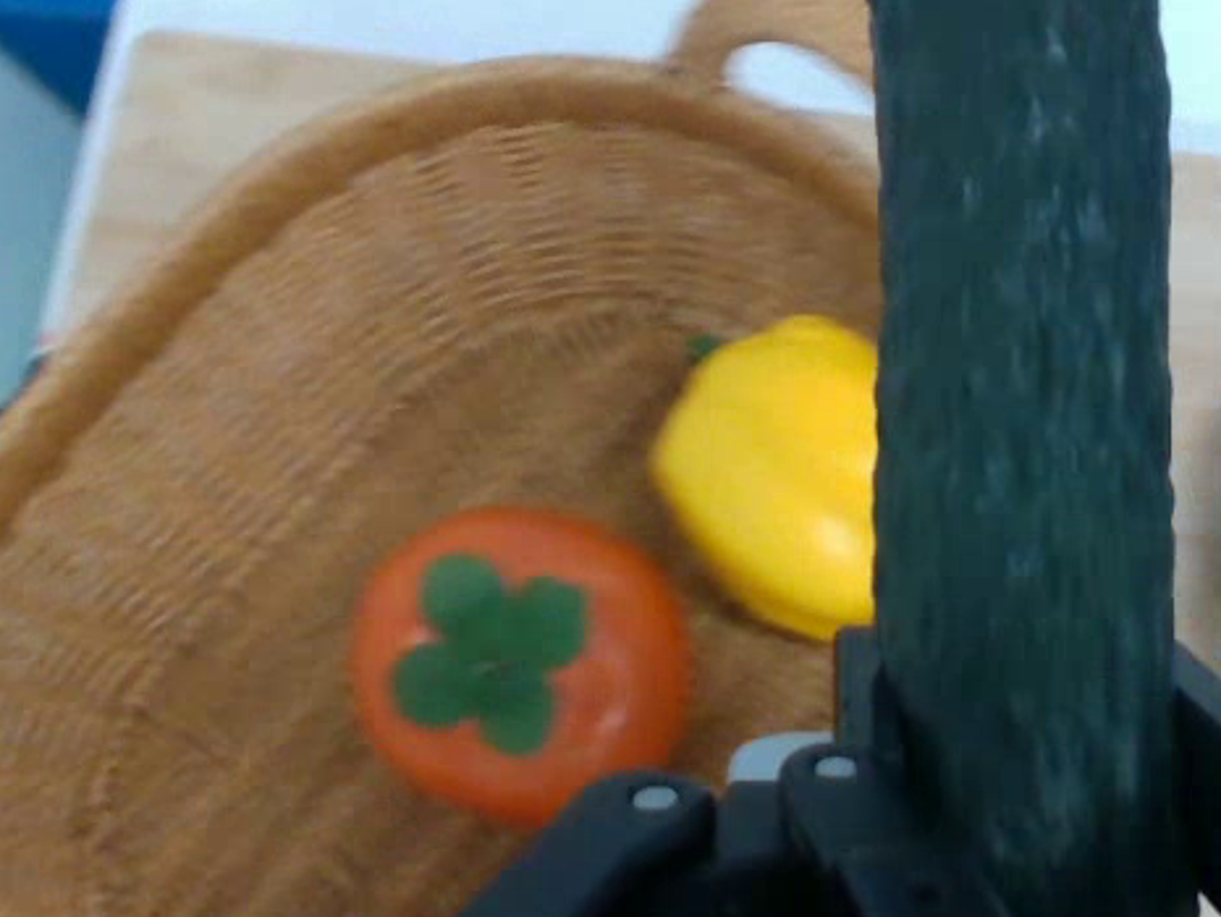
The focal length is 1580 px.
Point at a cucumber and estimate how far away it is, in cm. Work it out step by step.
Position in the image: (1023, 480)
Opposite edges: (880, 435), (1168, 425)
Apparent size = sqrt((1168 - 880)**2 + (435 - 425)**2) = 288 px
Physical size ~ 2.9 cm
Depth = focal length * physical size / apparent size = 1580 * 2.9 / 288 = 15.9 cm
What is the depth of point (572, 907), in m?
0.126
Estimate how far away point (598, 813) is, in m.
0.143
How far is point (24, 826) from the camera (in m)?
0.451
